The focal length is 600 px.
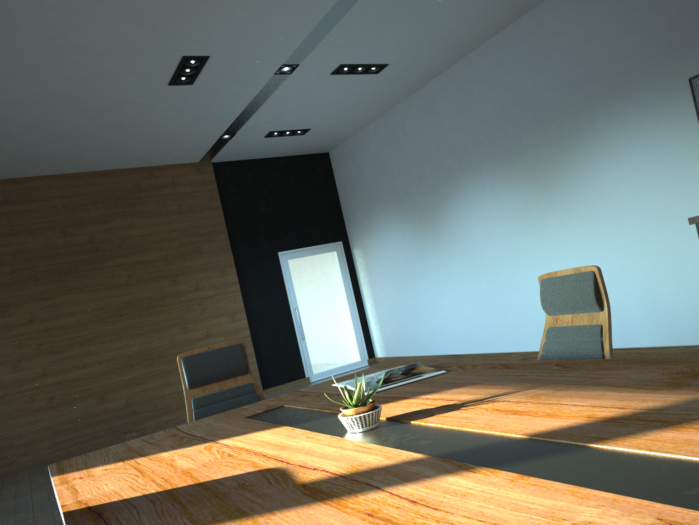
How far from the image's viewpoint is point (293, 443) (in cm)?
196

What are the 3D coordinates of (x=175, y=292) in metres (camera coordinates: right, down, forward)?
(-2.53, 0.04, 8.79)

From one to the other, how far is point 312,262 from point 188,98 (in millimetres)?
3977

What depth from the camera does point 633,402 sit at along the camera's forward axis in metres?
1.55

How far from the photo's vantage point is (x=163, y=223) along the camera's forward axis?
8.82m

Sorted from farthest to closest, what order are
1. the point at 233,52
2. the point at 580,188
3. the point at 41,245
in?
the point at 41,245 > the point at 580,188 > the point at 233,52

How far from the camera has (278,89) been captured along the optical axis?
6.95 meters

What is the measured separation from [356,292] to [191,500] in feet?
28.9

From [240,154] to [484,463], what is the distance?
28.0 feet

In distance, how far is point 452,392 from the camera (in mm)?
2212

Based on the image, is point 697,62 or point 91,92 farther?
point 91,92

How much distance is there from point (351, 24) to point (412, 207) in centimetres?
337

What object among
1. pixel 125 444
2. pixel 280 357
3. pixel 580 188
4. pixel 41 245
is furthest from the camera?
pixel 280 357

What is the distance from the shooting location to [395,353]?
9810mm

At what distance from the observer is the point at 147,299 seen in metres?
8.59

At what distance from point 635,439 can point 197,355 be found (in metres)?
2.60

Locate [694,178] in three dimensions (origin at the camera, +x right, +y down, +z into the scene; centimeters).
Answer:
(297, -97, 520)

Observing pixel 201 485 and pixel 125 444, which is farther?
pixel 125 444

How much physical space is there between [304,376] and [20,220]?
182 inches

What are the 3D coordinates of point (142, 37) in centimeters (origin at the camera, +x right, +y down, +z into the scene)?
(-173, -211, 505)

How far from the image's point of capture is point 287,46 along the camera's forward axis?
5.87 metres

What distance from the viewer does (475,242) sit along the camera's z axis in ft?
25.3
